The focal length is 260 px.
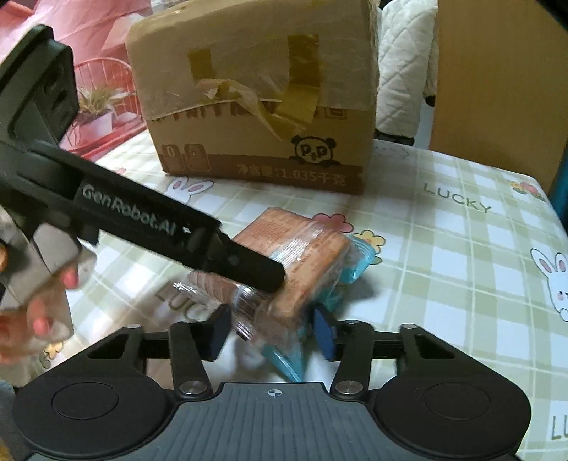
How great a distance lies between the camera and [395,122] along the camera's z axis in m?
0.692

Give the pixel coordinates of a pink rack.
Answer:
(103,71)

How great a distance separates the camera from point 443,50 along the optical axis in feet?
1.180

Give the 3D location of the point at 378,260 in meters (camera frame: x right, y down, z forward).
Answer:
(0.089, 0.013, 0.217)

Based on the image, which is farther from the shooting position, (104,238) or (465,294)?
(104,238)

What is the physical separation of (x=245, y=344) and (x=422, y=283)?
0.487 ft

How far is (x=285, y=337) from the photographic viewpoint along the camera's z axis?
0.407 ft

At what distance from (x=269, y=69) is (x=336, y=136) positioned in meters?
0.096

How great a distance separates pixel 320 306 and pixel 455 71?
592 mm

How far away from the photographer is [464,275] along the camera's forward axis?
0.190 m

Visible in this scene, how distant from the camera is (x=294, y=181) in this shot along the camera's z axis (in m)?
0.306

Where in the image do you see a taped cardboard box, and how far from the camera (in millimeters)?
[256,106], 196 millimeters

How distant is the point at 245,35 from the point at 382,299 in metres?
0.267

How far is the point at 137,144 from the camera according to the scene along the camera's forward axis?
531mm

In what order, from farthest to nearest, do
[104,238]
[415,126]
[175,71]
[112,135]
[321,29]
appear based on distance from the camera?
1. [112,135]
2. [415,126]
3. [104,238]
4. [175,71]
5. [321,29]

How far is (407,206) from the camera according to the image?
0.265 metres

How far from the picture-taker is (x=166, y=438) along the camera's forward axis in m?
0.038

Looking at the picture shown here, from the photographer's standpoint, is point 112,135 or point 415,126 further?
point 112,135

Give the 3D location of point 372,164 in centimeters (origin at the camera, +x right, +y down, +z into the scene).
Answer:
(13.5, -11.3, 33.7)
